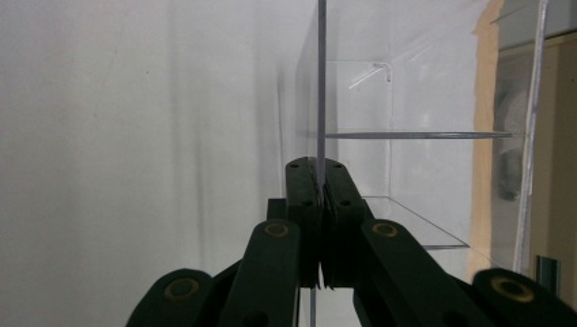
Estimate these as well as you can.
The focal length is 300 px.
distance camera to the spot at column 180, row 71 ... 16 centimeters
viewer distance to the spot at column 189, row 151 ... 16 centimeters
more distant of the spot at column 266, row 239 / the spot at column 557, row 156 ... The spot at column 557, row 156
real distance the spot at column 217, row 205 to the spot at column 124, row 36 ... 10 centimeters
